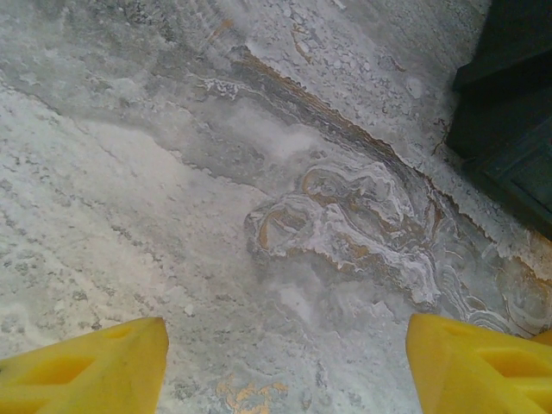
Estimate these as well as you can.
Which side of the fingers is the black bin at x=510, y=112 on, and how far over in inches? Digits only. Count right as positive. 4
How far past the fingertips, in the pointing direction, is the black bin at x=510, y=112 in inches? Digits only. 3
Figure out if the end effector must move up or down in its own image frame to point at the black bin at x=510, y=112. up
